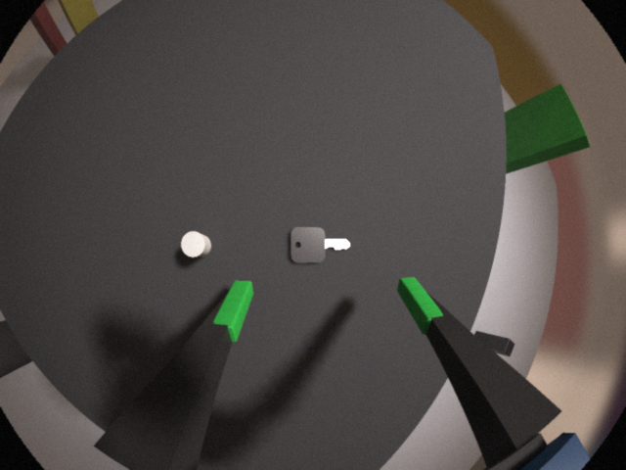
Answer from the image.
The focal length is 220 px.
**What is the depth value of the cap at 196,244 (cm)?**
11.1 cm

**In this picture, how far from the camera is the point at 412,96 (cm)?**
19.8 cm

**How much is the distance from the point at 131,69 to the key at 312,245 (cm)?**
24.0 cm

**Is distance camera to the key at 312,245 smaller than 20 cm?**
Yes

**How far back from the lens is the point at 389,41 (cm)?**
20.6 cm

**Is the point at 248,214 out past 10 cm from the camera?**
Yes

